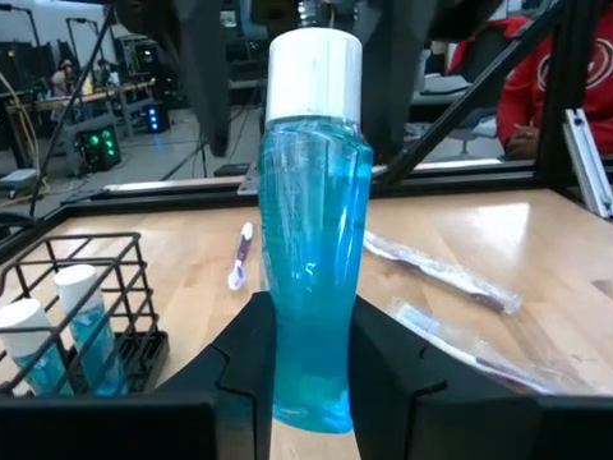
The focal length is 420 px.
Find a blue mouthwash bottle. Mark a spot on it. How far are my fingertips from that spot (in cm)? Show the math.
Where the fingertips would meet: pixel (302, 306), depth ≈ 11.0 cm
Blue mouthwash bottle: pixel (308, 230), depth ≈ 8.9 cm
Ahead = object depth − fingertip depth = 8.9 − 11.0 = -2.1 cm
Right of the fingertips ≈ -0.1 cm
Down from the fingertips ≈ -2.0 cm
Distance = √(ahead² + right² + down²) = √((-2.1)² + (-0.1)² + (-2.0)²) = 2.9 cm
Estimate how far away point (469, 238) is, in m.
0.457
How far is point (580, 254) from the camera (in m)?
0.396
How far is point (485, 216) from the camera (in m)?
0.504
